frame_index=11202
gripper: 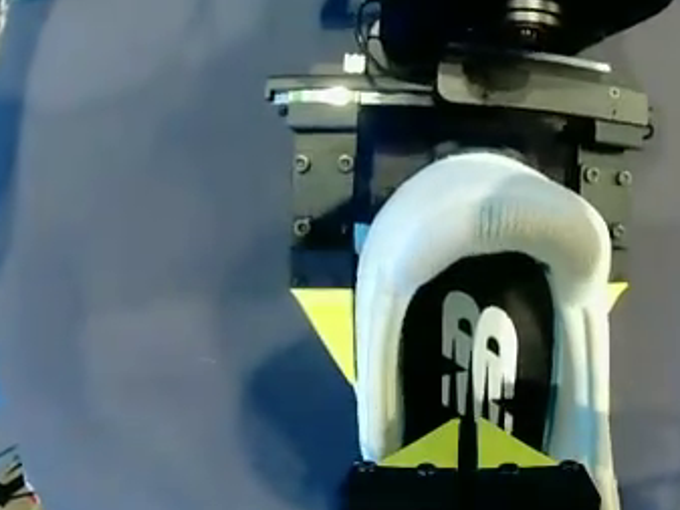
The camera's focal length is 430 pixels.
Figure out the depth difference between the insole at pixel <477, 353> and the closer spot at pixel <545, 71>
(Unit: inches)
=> 1.2 inches
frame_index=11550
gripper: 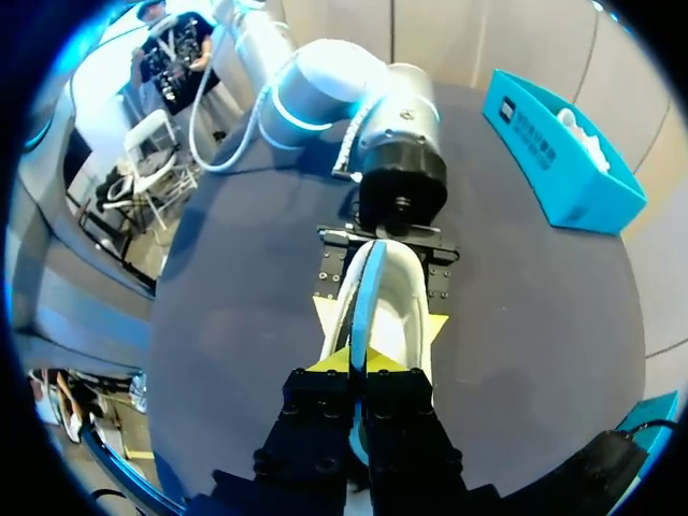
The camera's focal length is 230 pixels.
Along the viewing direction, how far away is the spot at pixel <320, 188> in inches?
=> 12.3 inches
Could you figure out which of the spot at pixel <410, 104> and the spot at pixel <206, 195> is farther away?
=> the spot at pixel <206, 195>
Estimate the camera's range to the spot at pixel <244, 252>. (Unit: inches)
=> 10.8 inches
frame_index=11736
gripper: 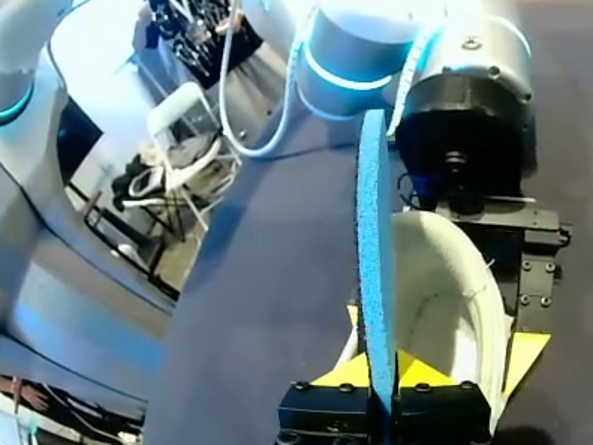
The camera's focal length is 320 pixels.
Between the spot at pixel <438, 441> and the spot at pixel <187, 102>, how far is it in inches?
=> 81.3 inches
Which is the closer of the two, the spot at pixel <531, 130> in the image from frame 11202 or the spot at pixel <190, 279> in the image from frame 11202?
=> the spot at pixel <531, 130> in the image from frame 11202
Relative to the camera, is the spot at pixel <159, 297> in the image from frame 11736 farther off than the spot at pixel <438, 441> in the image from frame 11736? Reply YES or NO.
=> YES
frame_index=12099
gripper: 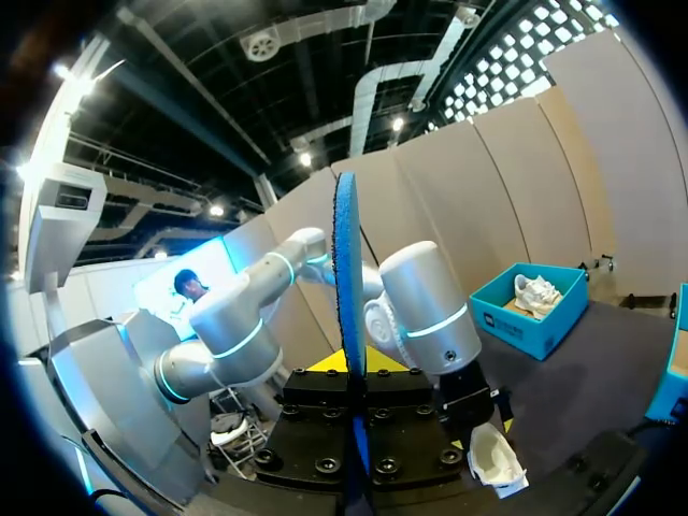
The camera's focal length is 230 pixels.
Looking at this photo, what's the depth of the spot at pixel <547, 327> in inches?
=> 17.1 inches
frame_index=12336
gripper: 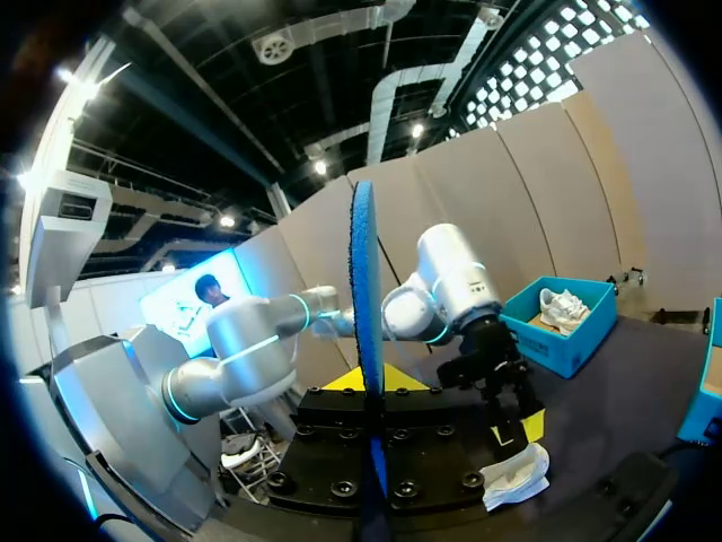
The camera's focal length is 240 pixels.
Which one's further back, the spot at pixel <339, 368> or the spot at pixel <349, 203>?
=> the spot at pixel <339, 368>
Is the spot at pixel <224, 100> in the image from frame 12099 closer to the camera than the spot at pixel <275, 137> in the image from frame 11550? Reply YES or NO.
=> NO
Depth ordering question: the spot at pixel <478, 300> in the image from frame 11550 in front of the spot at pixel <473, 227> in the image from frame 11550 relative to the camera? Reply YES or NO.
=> YES
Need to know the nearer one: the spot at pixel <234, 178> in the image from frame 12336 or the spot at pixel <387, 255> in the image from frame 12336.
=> the spot at pixel <387, 255> in the image from frame 12336
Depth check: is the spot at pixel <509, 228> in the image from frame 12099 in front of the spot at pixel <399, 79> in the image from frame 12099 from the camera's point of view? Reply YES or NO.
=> YES
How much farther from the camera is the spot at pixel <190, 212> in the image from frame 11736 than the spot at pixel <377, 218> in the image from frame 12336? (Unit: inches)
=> 27.4 inches
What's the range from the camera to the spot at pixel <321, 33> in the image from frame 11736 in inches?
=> 10.3 inches
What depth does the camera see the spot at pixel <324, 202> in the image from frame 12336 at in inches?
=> 69.1 inches
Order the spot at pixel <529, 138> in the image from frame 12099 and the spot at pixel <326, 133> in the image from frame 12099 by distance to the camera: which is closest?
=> the spot at pixel <529, 138> in the image from frame 12099
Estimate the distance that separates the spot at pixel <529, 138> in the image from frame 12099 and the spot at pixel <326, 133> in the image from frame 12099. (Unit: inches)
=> 199.0 inches
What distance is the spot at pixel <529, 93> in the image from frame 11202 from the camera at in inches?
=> 4.5 inches
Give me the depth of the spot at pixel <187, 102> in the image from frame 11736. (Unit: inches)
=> 71.4 inches
